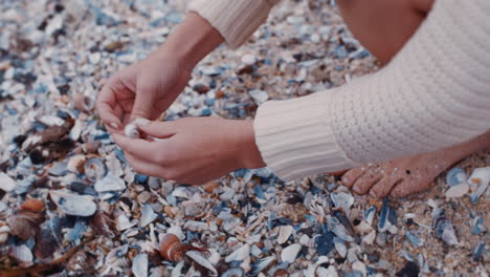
How far apart, point to point, are the spot at pixel (x=465, y=2) and the spiral shell at (x=175, y=248)?
Estimated: 37.1 centimeters.

What is the depth value of the spiral shell at (x=175, y=248)?
I'd estimate 75.7 centimeters.

Depth comparison between the spot at pixel (x=465, y=2) and the white seashell at (x=73, y=204): which is farther?
The white seashell at (x=73, y=204), by depth.

Distance of the spot at pixel (x=275, y=56) from camera < 50 centimeters?
Nope

